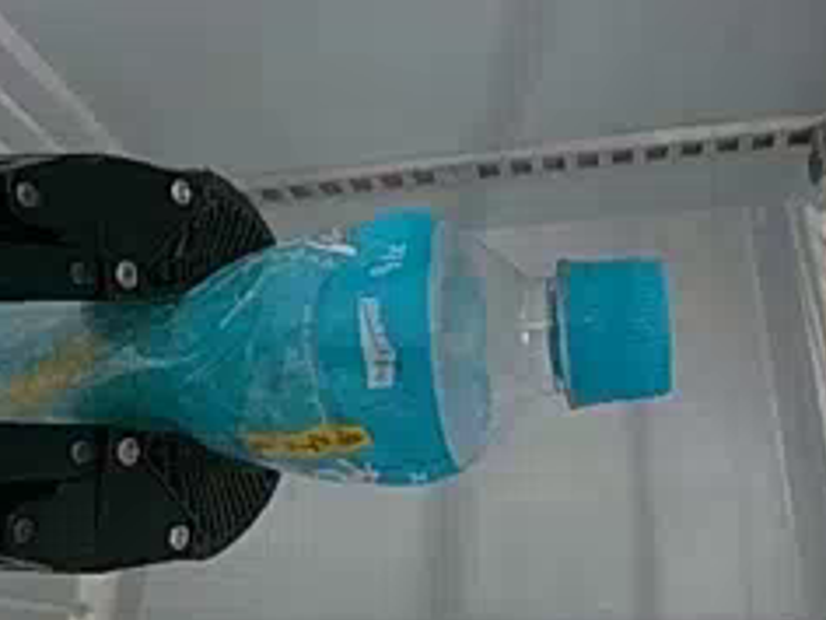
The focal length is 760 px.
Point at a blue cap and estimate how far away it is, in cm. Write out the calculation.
Location: (610, 292)
Edge pixels: (560, 333), (668, 327)
Size in the image = √((668 − 560)² + (333 − 327)²) = 108 px
True size ≈ 1.7 cm
Distance from the camera = focal length × true size ÷ size in the image = 760 × 1.7 ÷ 108 = 12.0 cm
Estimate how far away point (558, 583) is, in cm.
29.2
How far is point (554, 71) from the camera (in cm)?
27.6
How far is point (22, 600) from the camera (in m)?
0.242
